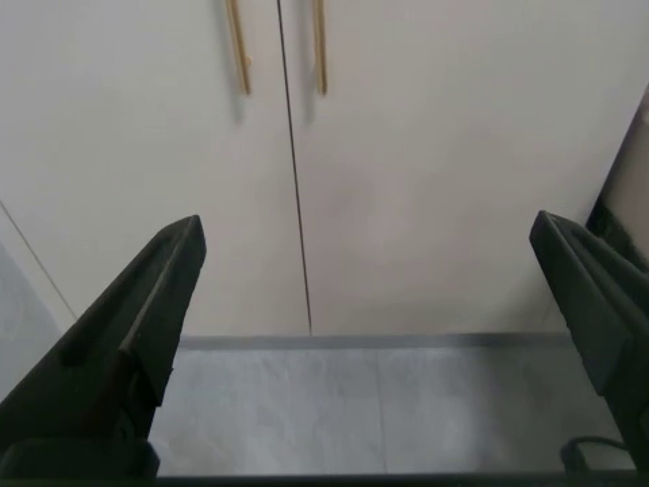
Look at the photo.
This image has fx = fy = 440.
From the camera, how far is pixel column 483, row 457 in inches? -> ~25.2 in
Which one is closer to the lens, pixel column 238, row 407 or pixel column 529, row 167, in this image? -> Pixel column 529, row 167
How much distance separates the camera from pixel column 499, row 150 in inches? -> ~17.6 in
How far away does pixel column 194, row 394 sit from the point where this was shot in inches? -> ~28.7 in
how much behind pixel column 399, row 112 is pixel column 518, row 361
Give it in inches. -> ~12.5 in
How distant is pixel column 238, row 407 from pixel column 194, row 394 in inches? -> ~3.2 in
